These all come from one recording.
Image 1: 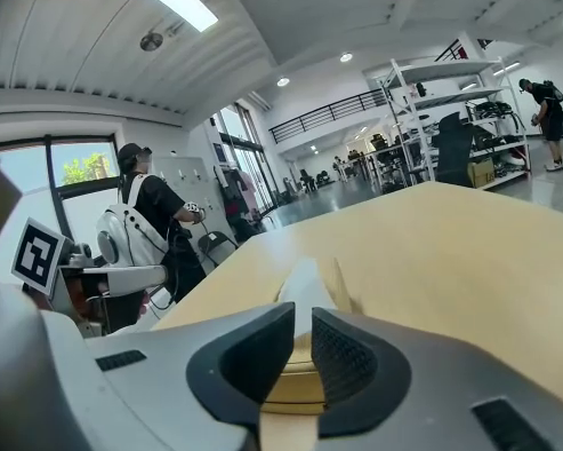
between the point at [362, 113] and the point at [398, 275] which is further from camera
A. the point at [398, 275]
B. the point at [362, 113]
B
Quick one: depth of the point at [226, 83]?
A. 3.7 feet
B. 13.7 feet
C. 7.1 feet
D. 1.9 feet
C
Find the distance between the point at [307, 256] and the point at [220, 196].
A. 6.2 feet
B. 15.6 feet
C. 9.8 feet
C
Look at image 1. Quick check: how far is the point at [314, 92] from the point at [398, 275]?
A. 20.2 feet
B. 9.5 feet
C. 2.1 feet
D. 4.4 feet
A
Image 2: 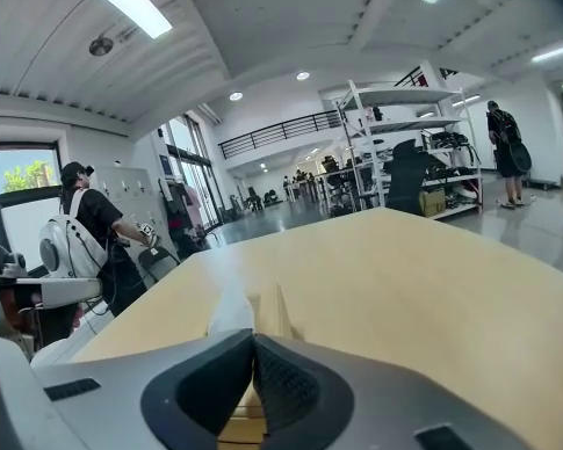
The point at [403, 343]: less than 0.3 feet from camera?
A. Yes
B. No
B
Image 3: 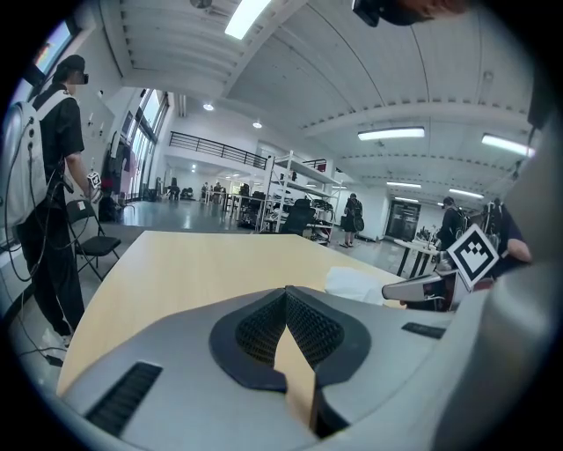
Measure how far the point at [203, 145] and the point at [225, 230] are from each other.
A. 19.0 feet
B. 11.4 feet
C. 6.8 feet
B
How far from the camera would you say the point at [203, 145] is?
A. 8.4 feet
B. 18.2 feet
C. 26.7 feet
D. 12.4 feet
D
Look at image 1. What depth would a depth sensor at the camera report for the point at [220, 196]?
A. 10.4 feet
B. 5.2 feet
A
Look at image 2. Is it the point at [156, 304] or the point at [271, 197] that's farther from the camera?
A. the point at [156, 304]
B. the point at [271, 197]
B
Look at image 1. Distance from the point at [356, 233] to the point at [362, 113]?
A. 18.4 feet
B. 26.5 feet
A
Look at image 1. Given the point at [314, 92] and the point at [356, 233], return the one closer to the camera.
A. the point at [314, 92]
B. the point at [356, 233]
B
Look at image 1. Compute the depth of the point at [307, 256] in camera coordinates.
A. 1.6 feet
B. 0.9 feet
A
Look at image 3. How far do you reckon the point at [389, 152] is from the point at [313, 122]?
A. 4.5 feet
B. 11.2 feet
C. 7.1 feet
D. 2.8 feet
C
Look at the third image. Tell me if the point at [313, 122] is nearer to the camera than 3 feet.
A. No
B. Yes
A
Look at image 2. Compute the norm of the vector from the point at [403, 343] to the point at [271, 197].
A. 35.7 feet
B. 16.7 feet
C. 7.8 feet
B
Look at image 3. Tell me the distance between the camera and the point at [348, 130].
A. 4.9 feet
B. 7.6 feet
B
